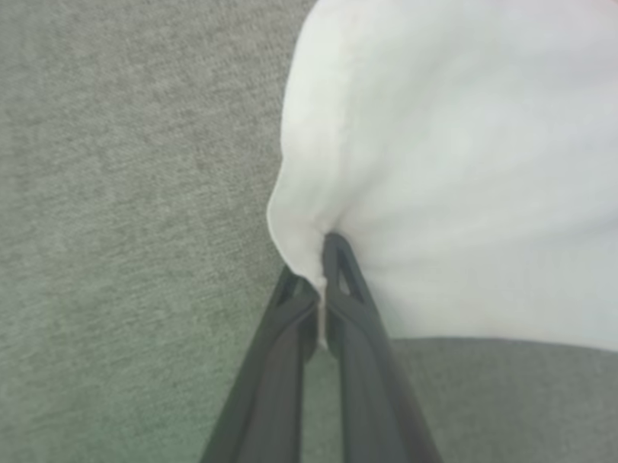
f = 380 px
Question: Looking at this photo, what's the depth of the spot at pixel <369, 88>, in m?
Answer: 0.097 meters

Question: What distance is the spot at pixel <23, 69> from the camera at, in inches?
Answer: 4.0 inches

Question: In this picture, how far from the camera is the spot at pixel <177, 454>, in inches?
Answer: 3.9 inches

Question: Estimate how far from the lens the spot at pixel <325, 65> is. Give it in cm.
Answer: 9.8 centimeters

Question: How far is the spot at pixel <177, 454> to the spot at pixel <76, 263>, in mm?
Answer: 56 millimeters

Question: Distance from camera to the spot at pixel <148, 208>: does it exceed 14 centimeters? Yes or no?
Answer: No

